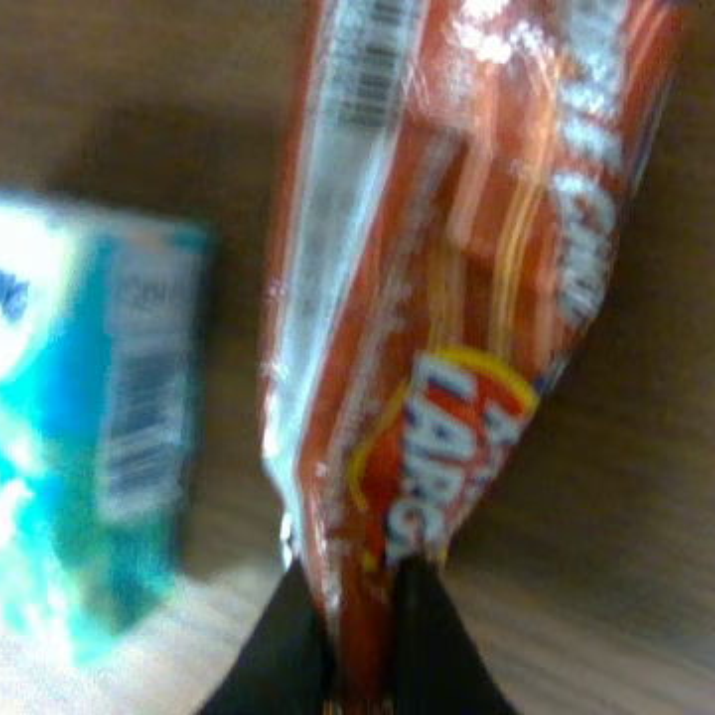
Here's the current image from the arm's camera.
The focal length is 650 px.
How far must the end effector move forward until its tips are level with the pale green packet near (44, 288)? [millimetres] 17
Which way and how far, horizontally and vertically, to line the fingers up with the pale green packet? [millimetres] left by 46 and up by 41
